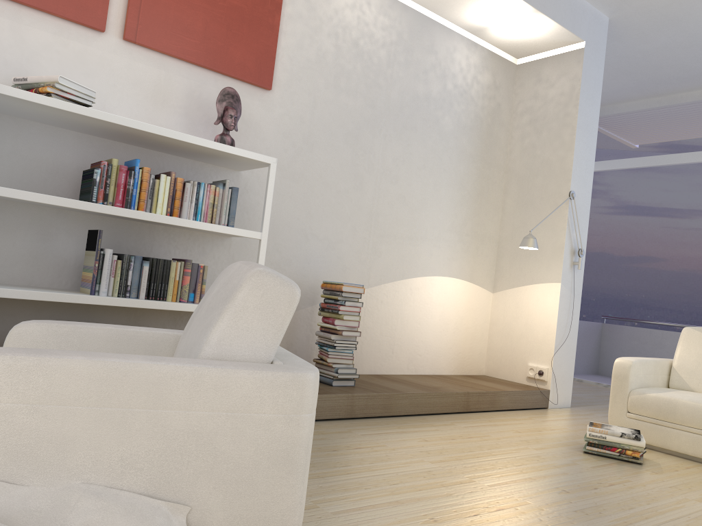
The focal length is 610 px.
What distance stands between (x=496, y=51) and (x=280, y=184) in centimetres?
276

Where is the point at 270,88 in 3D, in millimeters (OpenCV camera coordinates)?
(-549, -1190, 4146)

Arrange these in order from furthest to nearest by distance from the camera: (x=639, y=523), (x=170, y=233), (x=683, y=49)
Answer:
(x=683, y=49)
(x=170, y=233)
(x=639, y=523)

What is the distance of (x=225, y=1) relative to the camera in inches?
154

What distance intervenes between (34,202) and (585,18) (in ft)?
15.4

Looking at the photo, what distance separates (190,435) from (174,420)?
5 cm

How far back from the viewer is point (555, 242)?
5.35m

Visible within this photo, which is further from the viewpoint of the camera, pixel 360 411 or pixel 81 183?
pixel 360 411

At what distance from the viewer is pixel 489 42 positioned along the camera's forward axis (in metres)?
5.62

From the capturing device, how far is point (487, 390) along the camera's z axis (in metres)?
4.71

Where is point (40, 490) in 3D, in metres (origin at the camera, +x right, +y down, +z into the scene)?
(-0.70, 0.51, 1.38)

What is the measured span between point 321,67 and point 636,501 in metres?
3.39

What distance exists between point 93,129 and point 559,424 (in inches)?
147

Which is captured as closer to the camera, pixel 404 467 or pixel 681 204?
pixel 404 467

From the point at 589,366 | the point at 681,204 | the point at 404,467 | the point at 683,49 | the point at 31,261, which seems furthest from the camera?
the point at 681,204

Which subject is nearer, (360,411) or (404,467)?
(404,467)

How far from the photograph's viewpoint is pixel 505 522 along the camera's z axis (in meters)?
2.30

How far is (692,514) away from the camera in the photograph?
8.80ft

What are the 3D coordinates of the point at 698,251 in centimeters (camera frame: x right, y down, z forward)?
(626, -22, 1094)

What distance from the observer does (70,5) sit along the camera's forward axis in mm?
3336

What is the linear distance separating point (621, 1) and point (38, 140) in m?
4.79

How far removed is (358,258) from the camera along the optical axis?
4745 millimetres

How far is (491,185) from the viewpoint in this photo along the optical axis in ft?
18.8
